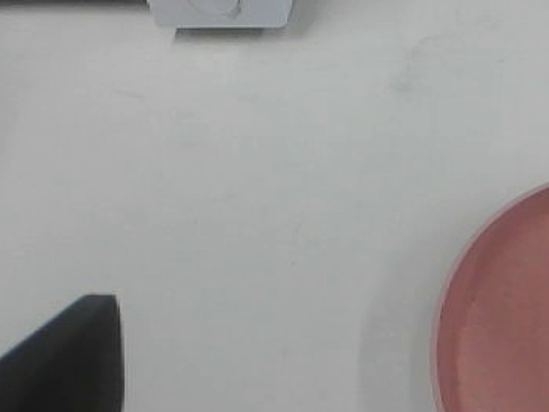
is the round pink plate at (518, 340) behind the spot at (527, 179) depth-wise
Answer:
nope
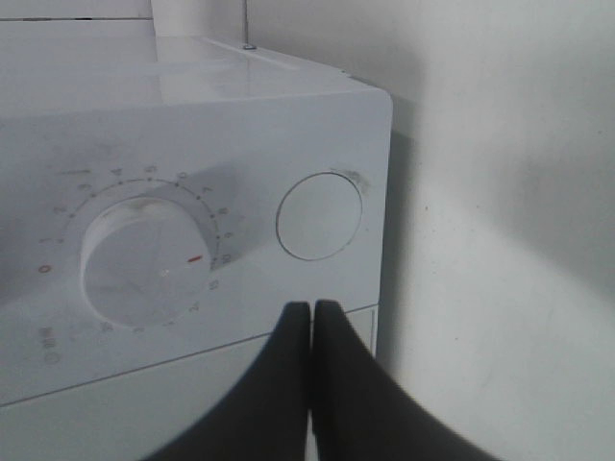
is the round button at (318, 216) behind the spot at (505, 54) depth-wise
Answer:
yep
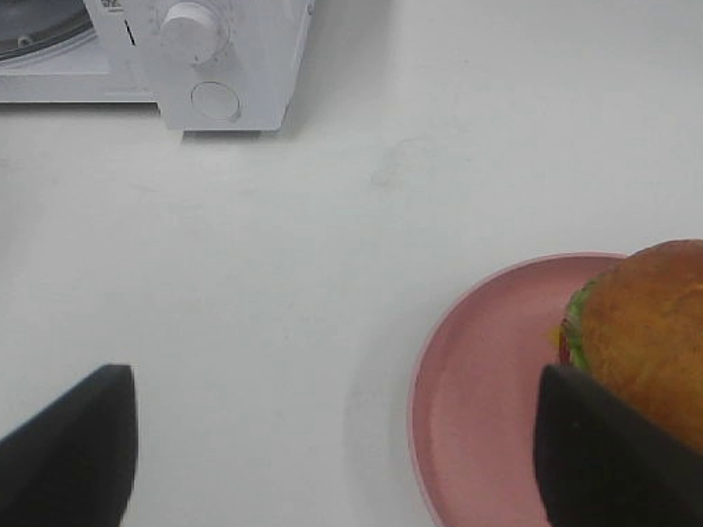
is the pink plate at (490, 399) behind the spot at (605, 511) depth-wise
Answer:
yep
